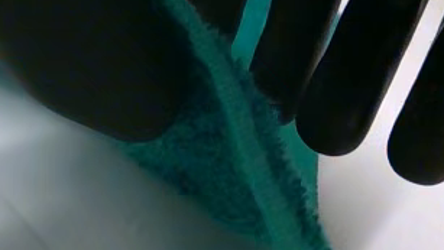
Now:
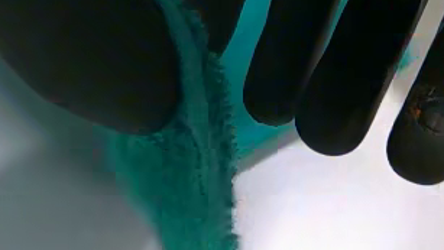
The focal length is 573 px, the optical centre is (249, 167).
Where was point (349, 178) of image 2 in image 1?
out of view
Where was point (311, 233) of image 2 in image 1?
out of view
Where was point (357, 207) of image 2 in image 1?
out of view
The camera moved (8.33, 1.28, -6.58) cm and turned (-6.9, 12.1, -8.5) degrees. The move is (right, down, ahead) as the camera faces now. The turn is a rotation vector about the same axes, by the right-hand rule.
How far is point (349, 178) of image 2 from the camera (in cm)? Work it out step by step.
Match in image 1: out of view, so can't triangulate
Depth by eye ≈ 44.3 cm
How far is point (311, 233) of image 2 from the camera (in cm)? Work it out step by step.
Match in image 1: out of view, so can't triangulate
Depth by eye ≈ 36.4 cm
